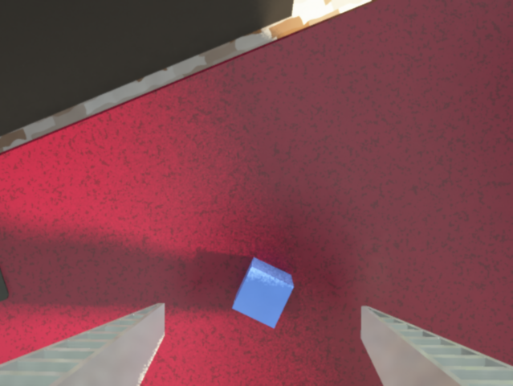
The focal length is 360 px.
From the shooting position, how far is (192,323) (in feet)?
0.629

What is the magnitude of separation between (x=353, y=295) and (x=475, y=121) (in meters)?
0.110

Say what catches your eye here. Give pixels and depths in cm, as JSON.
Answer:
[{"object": "cube", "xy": [263, 293], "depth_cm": 16.8}]

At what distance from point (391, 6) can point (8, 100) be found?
89.1cm

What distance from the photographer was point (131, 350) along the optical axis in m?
0.125

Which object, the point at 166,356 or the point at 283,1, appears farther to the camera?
the point at 283,1

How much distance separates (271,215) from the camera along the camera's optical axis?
0.189 metres

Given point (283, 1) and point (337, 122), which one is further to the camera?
point (283, 1)

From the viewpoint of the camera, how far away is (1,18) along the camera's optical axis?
554mm

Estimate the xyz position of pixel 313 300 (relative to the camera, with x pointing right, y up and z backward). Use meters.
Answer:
(0.030, -0.057, -0.189)

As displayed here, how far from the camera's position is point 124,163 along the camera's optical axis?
191mm

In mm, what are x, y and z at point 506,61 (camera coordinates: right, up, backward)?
(128, 67, -183)

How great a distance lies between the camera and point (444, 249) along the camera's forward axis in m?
0.186

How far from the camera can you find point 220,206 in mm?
190

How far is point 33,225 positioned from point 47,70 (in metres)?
0.690

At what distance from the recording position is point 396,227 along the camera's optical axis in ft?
0.612

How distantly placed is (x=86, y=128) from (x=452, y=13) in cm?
20.1
